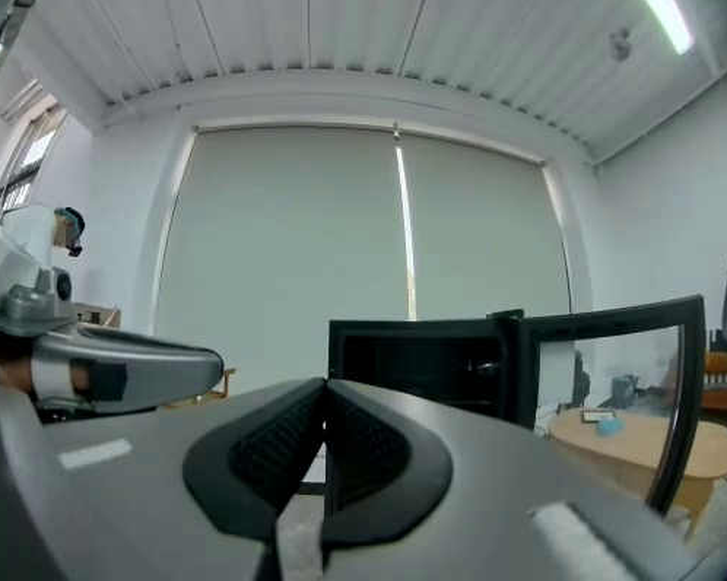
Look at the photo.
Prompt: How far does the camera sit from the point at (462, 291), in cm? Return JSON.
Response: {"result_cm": 154.9}

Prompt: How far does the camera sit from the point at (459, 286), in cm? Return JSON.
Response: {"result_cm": 154.7}

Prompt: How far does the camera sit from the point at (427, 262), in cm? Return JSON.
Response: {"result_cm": 151.8}

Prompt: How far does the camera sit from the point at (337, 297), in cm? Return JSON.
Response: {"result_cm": 138.2}

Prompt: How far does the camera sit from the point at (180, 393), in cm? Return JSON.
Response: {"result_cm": 9.3}

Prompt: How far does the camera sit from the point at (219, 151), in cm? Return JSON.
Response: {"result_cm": 131.6}

